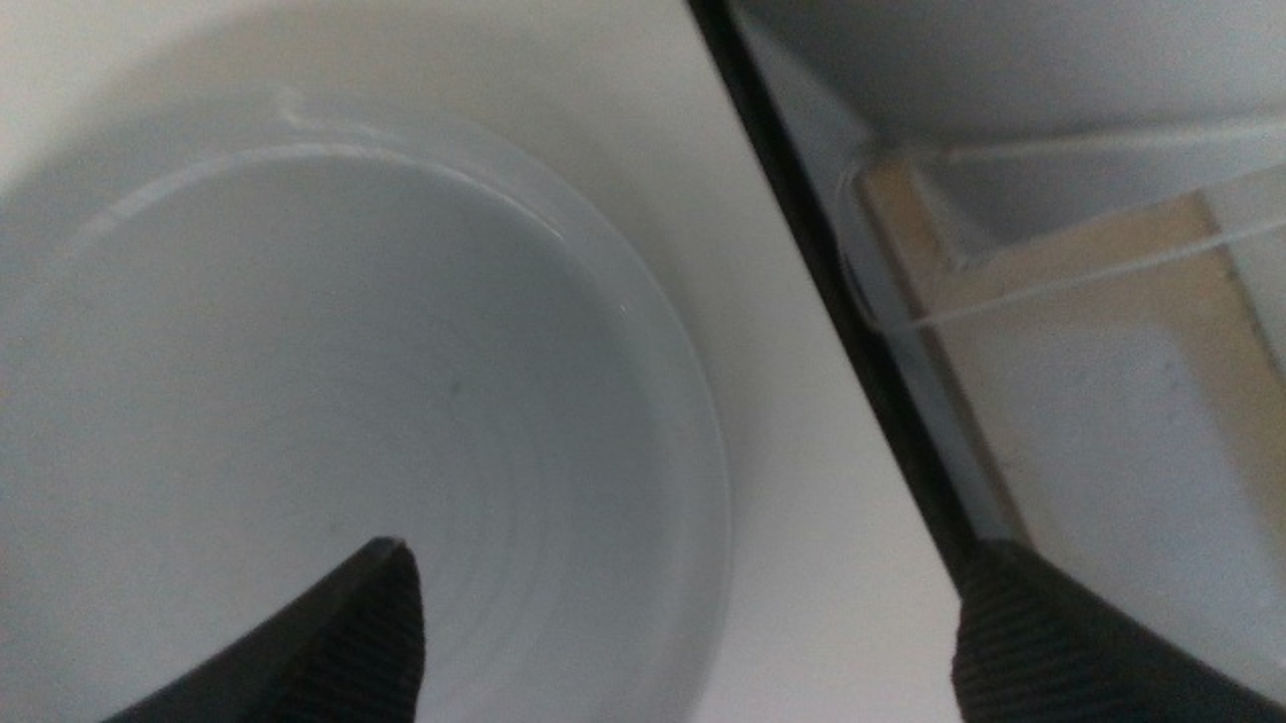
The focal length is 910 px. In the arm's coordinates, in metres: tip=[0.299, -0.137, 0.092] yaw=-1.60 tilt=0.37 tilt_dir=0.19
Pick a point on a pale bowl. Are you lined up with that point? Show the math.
Pale bowl: pixel (302, 404)
Where the gripper would land: (704, 504)
Error right in the picture ≈ -0.091 m
Error up in the picture ≈ 0.020 m
Picture right, in the arm's axes = (cos(yaw), sin(yaw)) = (cos(-1.60), sin(-1.60)) = (-0.029, -1.000)
Picture up, in the arm's axes = (-sin(yaw), cos(yaw)) = (1.000, -0.029)
Move = error right × picture right + error up × picture up = -0.091 × (-0.029, -1.000) + 0.020 × (1.000, -0.029) = (0.023, 0.090) m
Target = tip + move = (0.299, -0.137) + (0.023, 0.090) = (0.322, -0.047) m
Distance to move = √(0.023² + 0.090²) = 0.093 m
Lined up (within 0.02 m)? 0.093 ≥ 0.02, so no
